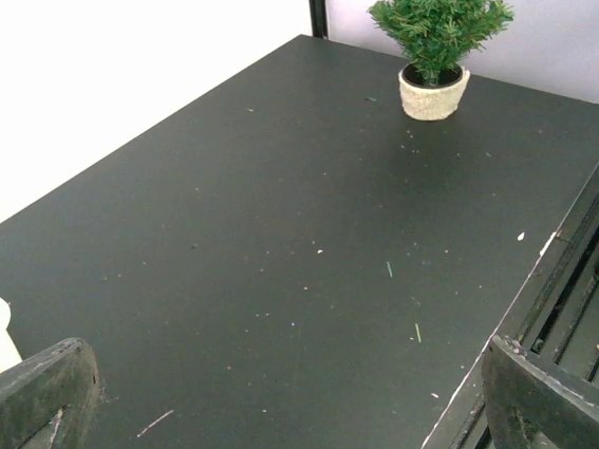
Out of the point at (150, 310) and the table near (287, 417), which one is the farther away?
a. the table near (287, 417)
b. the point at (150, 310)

b

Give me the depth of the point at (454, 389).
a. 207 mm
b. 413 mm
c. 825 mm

b

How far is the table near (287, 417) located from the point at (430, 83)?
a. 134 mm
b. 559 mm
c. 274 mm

b

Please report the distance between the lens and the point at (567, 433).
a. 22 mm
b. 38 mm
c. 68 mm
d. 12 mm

c

